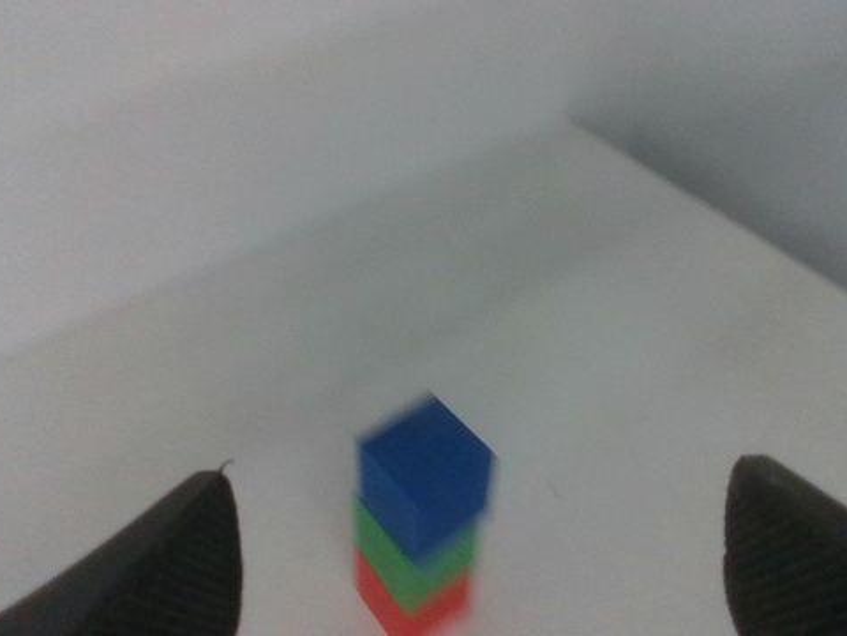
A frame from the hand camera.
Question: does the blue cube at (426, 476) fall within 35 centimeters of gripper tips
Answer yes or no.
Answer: Yes

